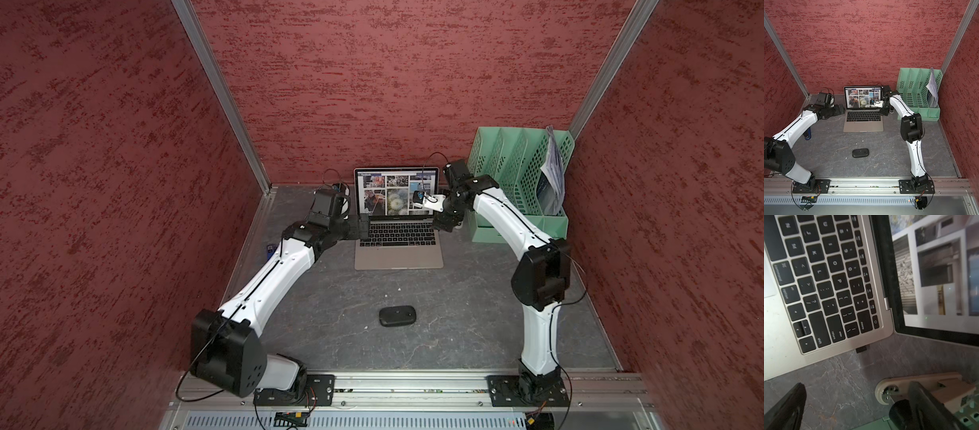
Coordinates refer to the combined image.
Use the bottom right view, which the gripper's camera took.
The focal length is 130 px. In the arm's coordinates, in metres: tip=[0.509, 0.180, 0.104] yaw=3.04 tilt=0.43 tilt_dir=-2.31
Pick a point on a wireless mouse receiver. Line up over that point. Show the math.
Wireless mouse receiver: at (862, 348)
Where the gripper would land: (841, 352)
Gap right in the picture ≈ 0.028 m
Gap up in the picture ≈ 0.001 m
Picture right, in the arm's axes = (cos(yaw), sin(yaw)) = (cos(3.04), sin(3.04)) = (-0.995, 0.101)
Picture up, in the arm's axes = (-sin(yaw), cos(yaw)) = (-0.101, -0.995)
Move = gap right × picture right + gap up × picture up = 0.028 × (-0.995, 0.101) + 0.001 × (-0.101, -0.995) = (-0.028, 0.002) m
Goal = tip + move = (0.509, 0.180) + (-0.028, 0.002) = (0.481, 0.182) m
Length of the move = √((-0.028)² + 0.002²) = 0.028 m
Lined up before the move (within 0.02 m)? 0.028 ≥ 0.02, so no
